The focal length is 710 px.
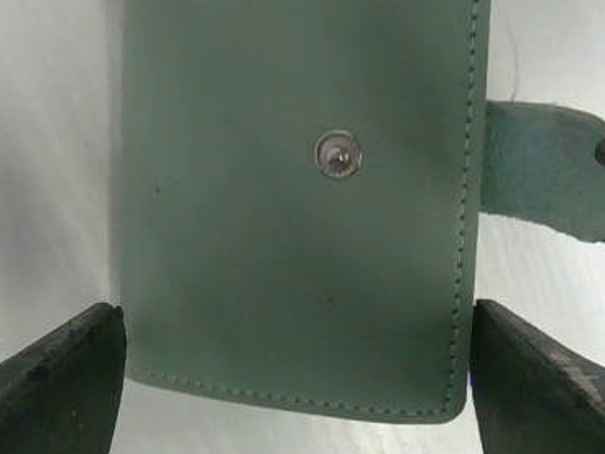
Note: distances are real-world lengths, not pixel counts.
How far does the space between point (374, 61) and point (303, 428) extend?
0.318ft

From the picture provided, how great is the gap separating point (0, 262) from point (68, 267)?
0.047 ft

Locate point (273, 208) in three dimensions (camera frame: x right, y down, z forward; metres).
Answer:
(-0.006, -0.004, 0.137)

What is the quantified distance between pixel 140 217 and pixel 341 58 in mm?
53

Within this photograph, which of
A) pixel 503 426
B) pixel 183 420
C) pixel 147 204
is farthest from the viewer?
pixel 183 420

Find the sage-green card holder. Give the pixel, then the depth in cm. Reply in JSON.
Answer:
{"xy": [303, 130], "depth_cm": 13.4}

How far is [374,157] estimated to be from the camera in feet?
0.429

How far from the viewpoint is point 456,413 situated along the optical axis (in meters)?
0.133

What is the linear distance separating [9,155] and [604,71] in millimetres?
157

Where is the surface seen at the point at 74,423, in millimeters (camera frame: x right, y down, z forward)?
(-37, 32, 115)

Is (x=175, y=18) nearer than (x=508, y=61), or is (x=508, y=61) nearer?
(x=175, y=18)

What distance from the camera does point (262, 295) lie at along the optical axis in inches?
5.46

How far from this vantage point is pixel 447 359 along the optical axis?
13.1 cm

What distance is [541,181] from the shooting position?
0.370 ft

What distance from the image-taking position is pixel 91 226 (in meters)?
0.161

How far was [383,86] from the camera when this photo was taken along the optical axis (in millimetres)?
130

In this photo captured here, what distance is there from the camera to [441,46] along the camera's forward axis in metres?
0.126

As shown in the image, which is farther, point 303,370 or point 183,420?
point 183,420
